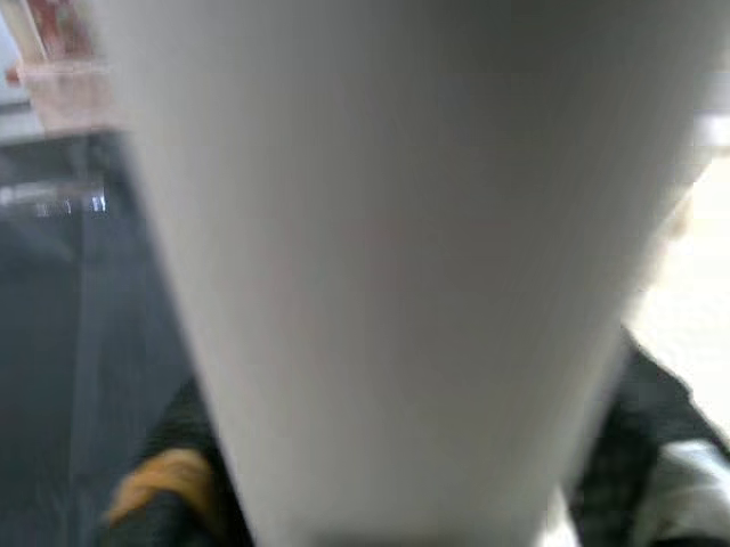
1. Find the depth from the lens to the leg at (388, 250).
1.6in.
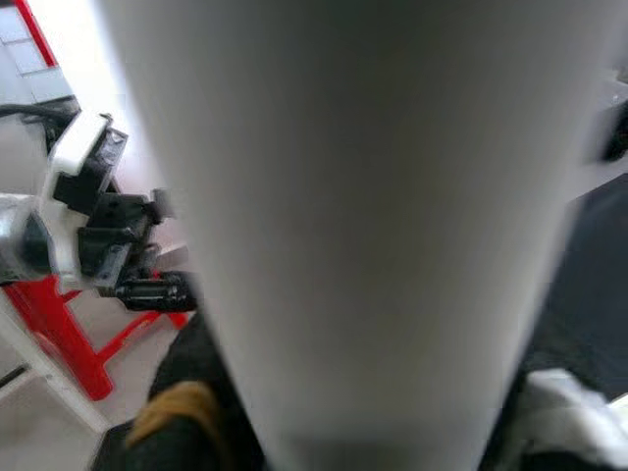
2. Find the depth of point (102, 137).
7.7in.
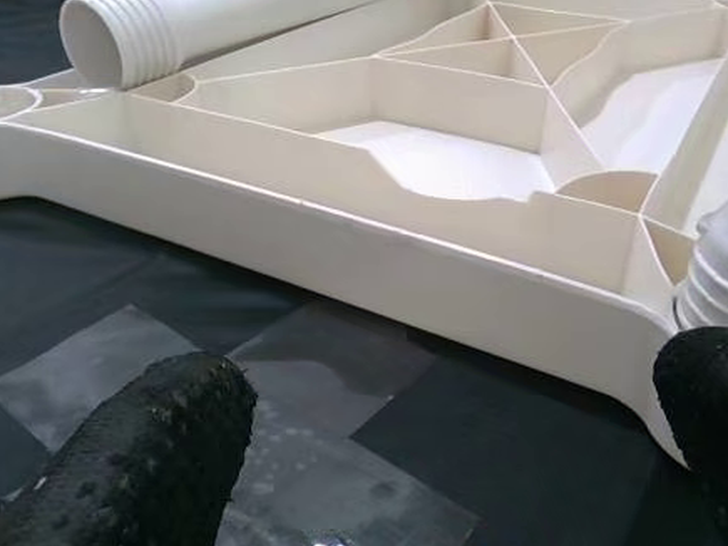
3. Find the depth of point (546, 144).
11.5in.
